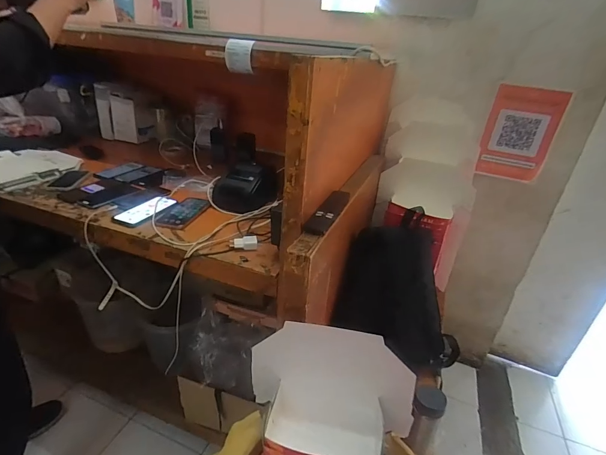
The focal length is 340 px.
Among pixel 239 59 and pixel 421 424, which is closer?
pixel 421 424

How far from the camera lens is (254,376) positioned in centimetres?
64.2

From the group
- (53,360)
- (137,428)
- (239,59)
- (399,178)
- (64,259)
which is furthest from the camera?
(64,259)

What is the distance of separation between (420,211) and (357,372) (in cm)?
40.7

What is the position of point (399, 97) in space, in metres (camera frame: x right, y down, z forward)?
(0.347, -0.472, 1.251)

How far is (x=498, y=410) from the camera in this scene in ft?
4.287

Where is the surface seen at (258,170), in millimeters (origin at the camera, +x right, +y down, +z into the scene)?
(-130, -166, 1001)

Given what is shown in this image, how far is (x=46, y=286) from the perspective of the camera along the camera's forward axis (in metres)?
1.475

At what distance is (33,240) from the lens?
4.937 feet

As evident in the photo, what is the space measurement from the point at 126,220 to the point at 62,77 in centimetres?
97.2

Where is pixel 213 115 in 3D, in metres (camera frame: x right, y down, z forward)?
(-0.356, -0.445, 1.363)

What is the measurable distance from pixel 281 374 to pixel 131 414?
3.171 feet

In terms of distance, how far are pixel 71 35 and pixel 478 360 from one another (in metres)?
1.956

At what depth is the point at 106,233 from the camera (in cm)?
85.5

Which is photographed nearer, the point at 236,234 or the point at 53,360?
the point at 236,234

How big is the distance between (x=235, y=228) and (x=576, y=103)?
108.8 cm

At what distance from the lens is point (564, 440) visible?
129.1cm

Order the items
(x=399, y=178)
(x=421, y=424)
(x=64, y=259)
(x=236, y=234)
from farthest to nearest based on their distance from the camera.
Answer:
1. (x=64, y=259)
2. (x=399, y=178)
3. (x=236, y=234)
4. (x=421, y=424)

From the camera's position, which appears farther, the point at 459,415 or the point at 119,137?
the point at 119,137

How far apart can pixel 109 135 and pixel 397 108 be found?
1198 millimetres

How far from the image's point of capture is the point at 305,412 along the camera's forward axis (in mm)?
638

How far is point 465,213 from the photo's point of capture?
1.038 metres

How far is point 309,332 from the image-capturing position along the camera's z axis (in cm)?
60.5
